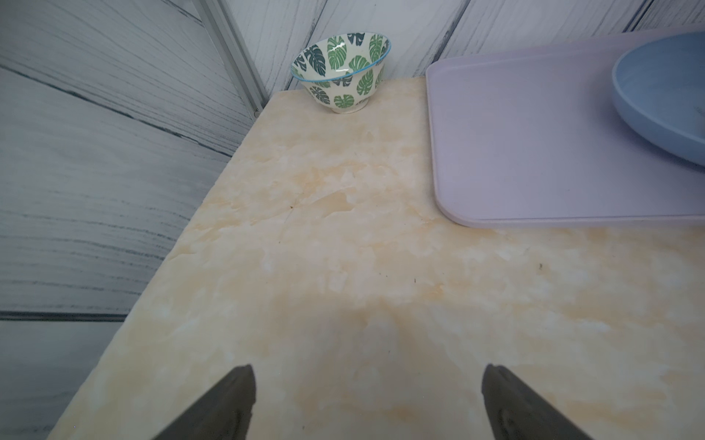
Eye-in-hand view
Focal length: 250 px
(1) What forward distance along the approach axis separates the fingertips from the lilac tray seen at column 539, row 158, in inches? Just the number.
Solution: 6.2
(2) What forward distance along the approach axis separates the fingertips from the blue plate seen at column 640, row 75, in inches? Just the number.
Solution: 8.5
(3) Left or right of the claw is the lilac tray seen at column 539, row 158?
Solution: right
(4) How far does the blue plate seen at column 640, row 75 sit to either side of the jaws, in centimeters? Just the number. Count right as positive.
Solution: +27.1
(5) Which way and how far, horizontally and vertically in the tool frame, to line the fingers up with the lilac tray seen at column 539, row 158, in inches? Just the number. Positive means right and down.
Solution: (+6.2, -1.8)
